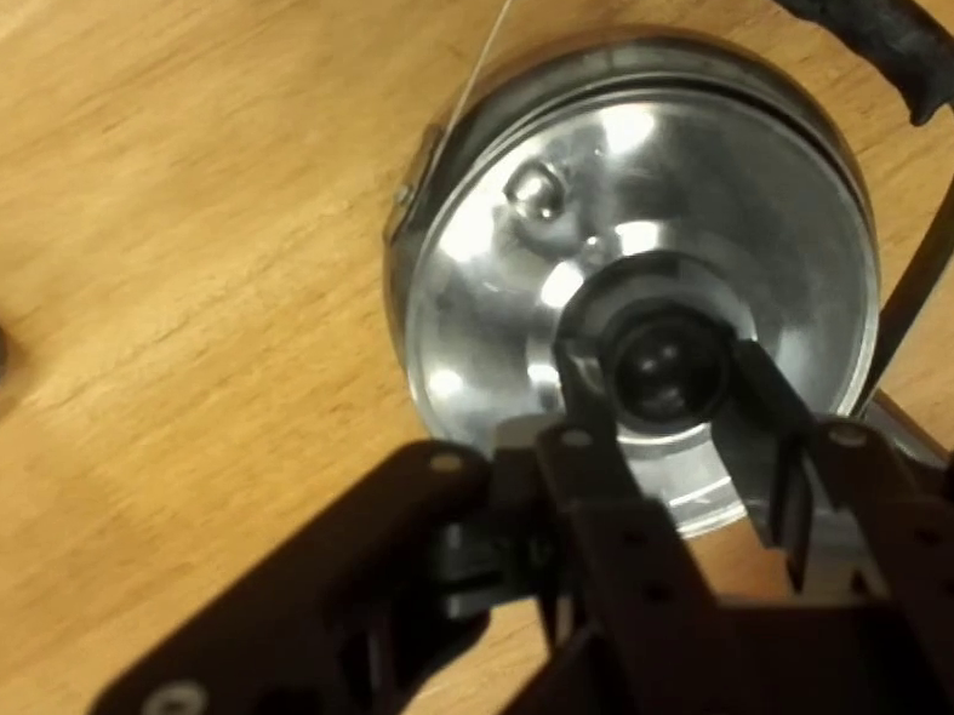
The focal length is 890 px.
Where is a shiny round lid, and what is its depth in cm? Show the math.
Position in the image: (656, 198)
Opposite edges: (412, 278), (870, 232)
Span in pixels = sqrt((870 - 412)^2 + (278 - 232)^2) = 460 px
Actual span ≈ 8.7 cm
Distance = focal length * actual span / span in pixels = 890 * 8.7 / 460 = 16.8 cm
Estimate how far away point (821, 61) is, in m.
0.247
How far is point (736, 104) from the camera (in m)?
0.160
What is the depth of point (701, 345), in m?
0.161
